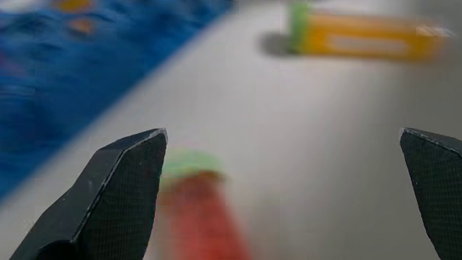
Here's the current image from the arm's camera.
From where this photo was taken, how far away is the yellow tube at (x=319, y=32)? Roughly 24.2 cm
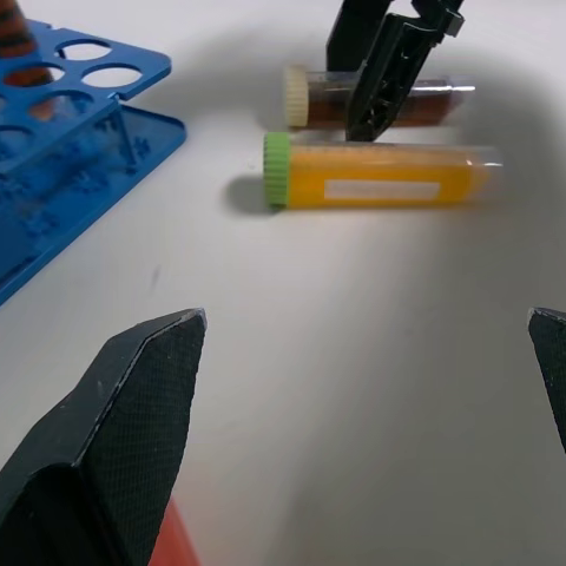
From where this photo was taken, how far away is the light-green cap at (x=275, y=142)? Roughly 22.0 cm
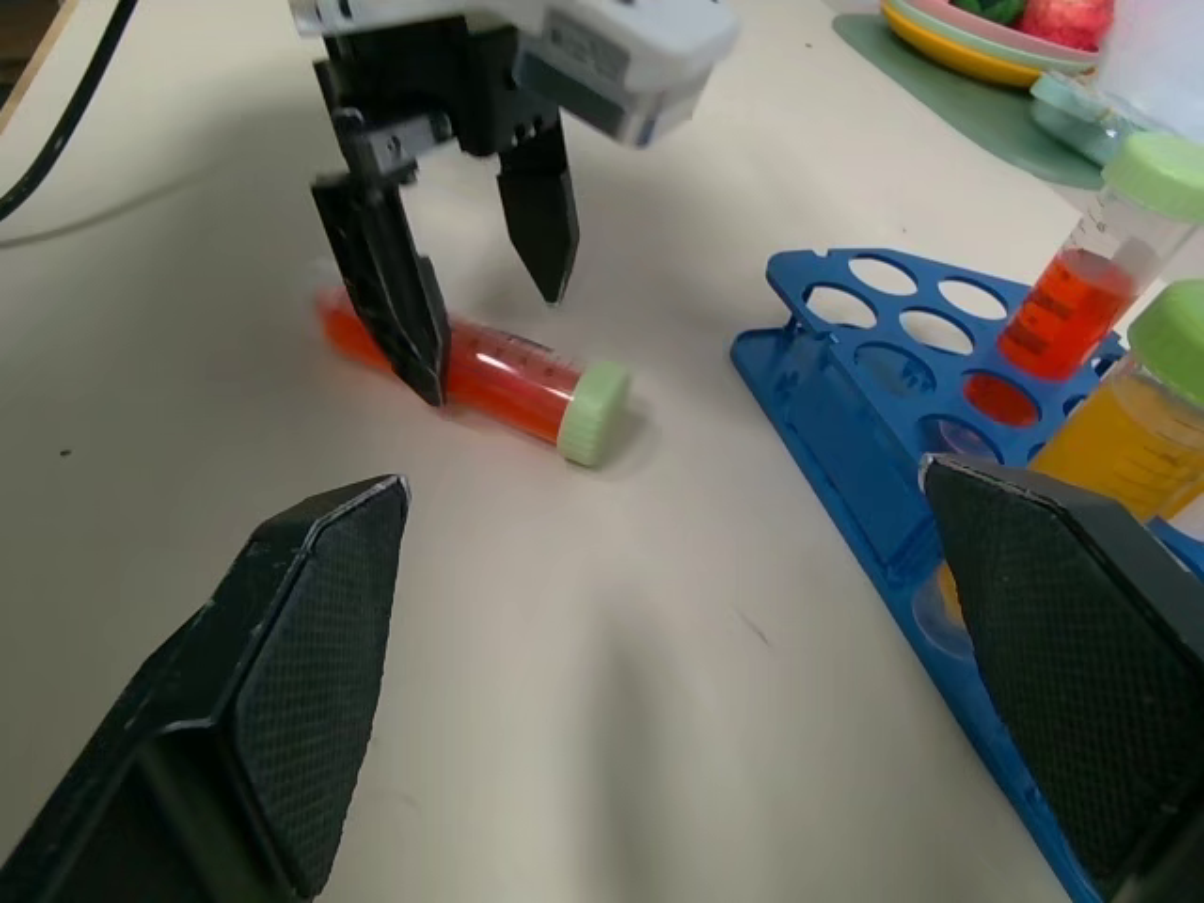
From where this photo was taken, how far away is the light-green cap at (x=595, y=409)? Roughly 22.6 cm
